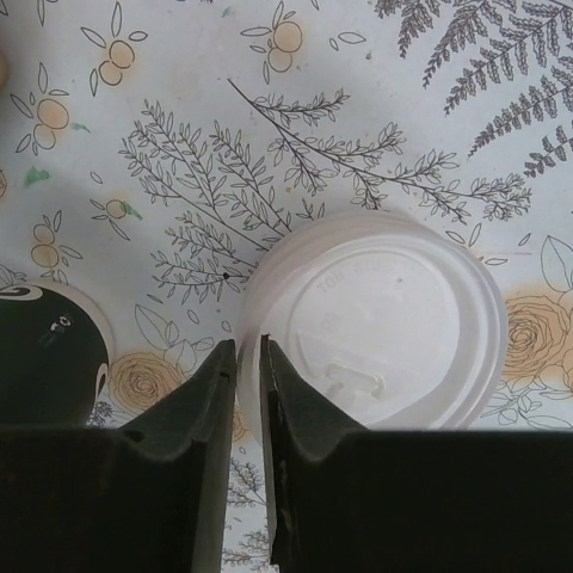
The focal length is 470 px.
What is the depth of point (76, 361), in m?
0.183
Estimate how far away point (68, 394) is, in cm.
17.3
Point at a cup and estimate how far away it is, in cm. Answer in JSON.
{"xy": [18, 357], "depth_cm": 15.7}
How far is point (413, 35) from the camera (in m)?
0.158
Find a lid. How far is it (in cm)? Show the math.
Location: (387, 316)
Edge pixels: (243, 329), (504, 316)
Size in the image = √((504 − 243)² + (329 − 316)²) = 261 px
Real size ≈ 9.0 cm
Distance = focal length × real size ÷ size in the image = 470 × 9.0 ÷ 261 = 16.2 cm
